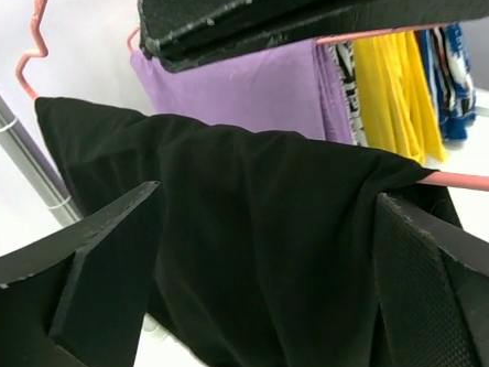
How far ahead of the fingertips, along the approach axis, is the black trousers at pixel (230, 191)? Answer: 1.7 cm
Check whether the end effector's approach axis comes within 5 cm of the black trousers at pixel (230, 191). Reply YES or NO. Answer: YES
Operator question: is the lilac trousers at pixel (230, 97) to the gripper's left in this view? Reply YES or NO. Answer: YES
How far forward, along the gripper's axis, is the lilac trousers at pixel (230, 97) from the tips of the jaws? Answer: 23.1 cm
